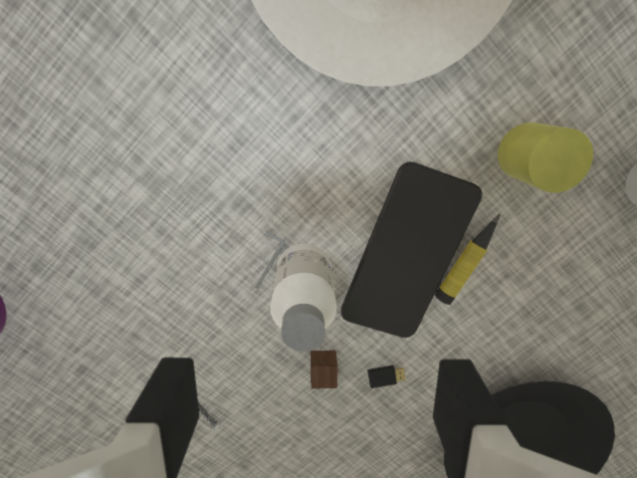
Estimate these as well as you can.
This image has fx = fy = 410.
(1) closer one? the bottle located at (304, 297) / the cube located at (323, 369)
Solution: bottle
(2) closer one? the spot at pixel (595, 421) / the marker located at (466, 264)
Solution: marker located at (466, 264)
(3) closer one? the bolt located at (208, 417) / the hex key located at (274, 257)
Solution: hex key
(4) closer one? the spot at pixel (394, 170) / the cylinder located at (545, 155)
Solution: cylinder located at (545, 155)
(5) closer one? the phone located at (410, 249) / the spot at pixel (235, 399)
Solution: phone located at (410, 249)
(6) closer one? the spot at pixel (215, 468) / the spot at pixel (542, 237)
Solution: spot at pixel (542, 237)
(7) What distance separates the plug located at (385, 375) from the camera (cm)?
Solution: 40.8
